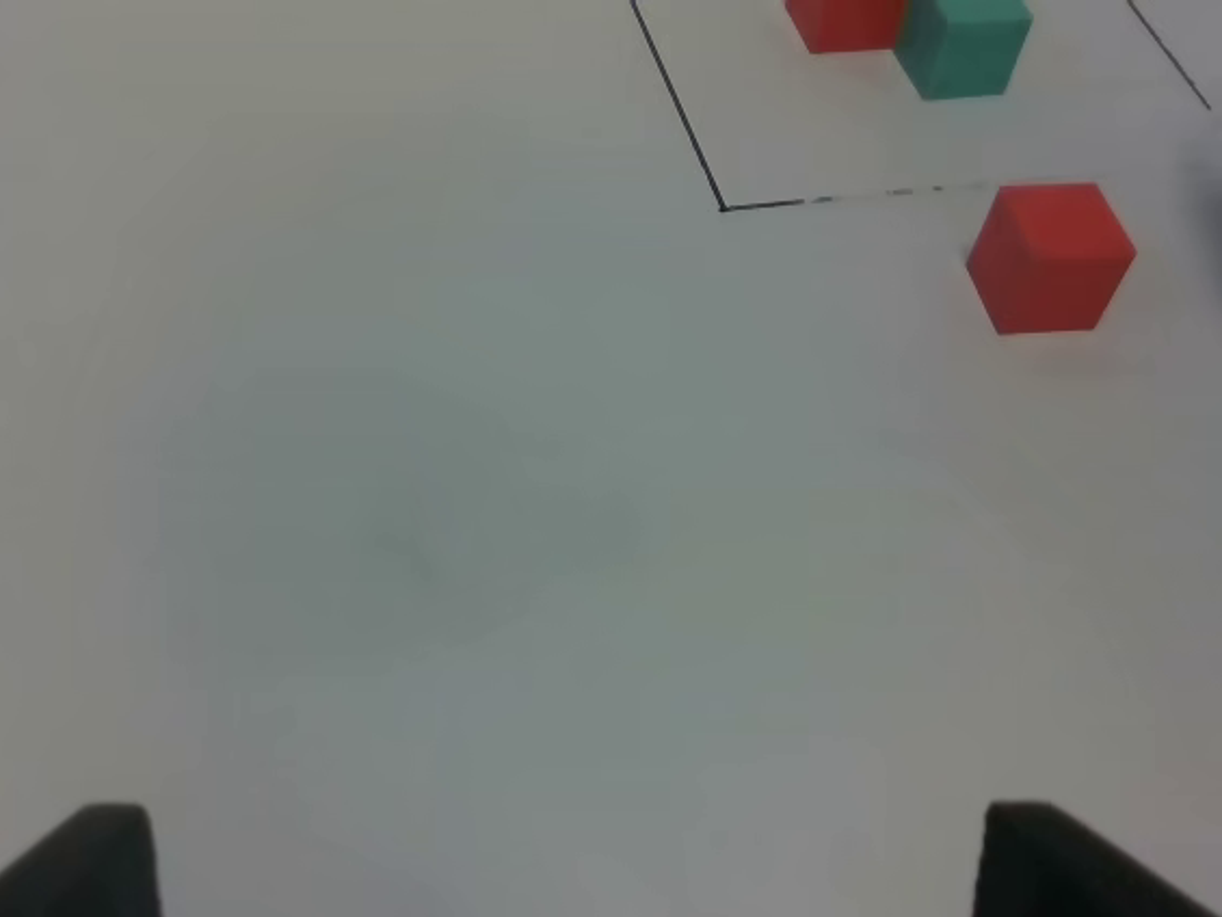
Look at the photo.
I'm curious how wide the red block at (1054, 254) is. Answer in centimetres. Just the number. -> 5.9
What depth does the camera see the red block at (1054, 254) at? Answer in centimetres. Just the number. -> 47.7
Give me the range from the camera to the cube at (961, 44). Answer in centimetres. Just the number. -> 56.5
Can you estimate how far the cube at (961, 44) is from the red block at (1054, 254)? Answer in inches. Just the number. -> 5.5
